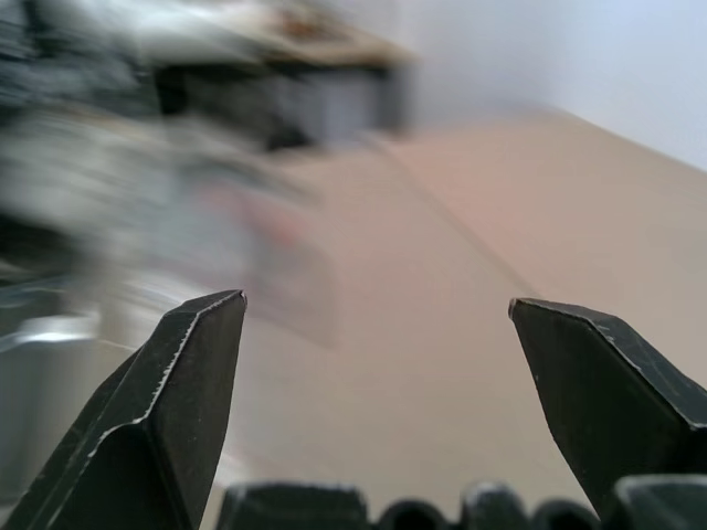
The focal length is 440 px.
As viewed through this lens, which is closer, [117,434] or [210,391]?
[117,434]

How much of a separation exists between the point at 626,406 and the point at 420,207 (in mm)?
449

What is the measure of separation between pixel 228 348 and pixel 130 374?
27 millimetres

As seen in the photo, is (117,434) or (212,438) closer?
(117,434)

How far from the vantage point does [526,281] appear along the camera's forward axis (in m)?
0.388

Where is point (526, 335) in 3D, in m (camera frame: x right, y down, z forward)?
(0.040, 0.016, 0.097)

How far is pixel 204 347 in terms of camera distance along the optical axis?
74 mm

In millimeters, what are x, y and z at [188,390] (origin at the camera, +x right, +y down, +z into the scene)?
(-25, 19, 67)

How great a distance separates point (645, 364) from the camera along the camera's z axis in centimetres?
6.5

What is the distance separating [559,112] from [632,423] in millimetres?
858

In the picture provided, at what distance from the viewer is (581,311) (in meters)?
0.080

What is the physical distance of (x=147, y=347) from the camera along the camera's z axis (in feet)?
0.224

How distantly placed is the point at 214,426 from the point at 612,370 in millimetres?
68

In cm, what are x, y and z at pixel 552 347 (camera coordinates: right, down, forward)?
(4.0, 1.6, 8.5)

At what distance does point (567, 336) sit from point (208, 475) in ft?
0.225

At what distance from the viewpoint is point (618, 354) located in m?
0.067

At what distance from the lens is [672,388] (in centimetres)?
6.1

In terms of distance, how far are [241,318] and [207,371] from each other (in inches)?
1.04

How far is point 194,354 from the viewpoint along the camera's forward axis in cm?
7.0

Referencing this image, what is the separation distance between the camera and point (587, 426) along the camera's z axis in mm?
74
